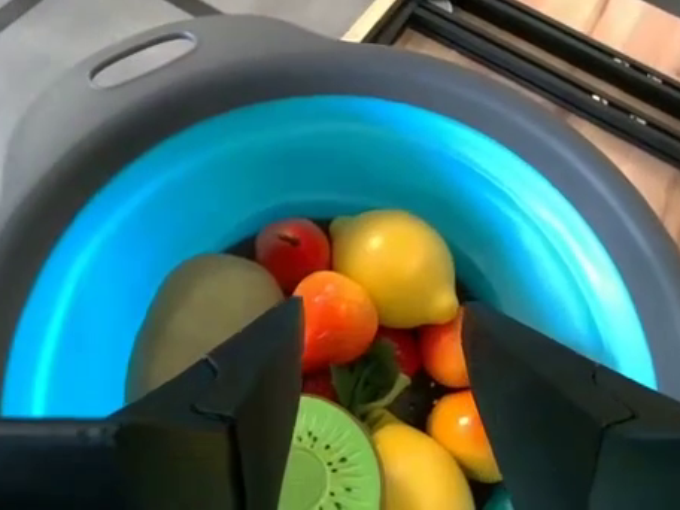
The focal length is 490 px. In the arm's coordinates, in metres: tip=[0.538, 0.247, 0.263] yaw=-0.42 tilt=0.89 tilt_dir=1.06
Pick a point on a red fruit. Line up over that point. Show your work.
Red fruit: at (398, 336)
Going straight down, the gripper lands at: (354, 392)
Gap right in the picture ≈ 0.018 m
Gap up in the picture ≈ 0.024 m
Picture right, in the arm's axes = (cos(yaw), sin(yaw)) = (cos(-0.42), sin(-0.42)) = (0.913, -0.408)
Picture up, in the arm's axes = (-sin(yaw), cos(yaw)) = (0.408, 0.913)
Move = gap right × picture right + gap up × picture up = 0.018 × (0.913, -0.408) + 0.024 × (0.408, 0.913) = (0.026, 0.015) m
New position = tip + move = (0.538, 0.247) + (0.026, 0.015) = (0.564, 0.262) m
Distance to move = √(0.026² + 0.015²) = 0.030 m
Lined up already (within 0.02 m)? 0.030 ≥ 0.02, so no
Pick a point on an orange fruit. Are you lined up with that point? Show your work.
Orange fruit: at (454, 422)
Going straight down, the gripper lands at: (354, 392)
Gap right in the picture ≈ 0.035 m
Gap up in the picture ≈ -0.007 m
Picture right, in the arm's axes = (cos(yaw), sin(yaw)) = (cos(-0.42), sin(-0.42)) = (0.913, -0.408)
Picture up, in the arm's axes = (-sin(yaw), cos(yaw)) = (0.408, 0.913)
Move = gap right × picture right + gap up × picture up = 0.035 × (0.913, -0.408) + (-0.007) × (0.408, 0.913) = (0.029, -0.021) m
New position = tip + move = (0.538, 0.247) + (0.029, -0.021) = (0.567, 0.226) m
Distance to move = √(0.029² + (-0.021)²) = 0.036 m
Lined up (within 0.02 m)? 0.036 ≥ 0.02, so no
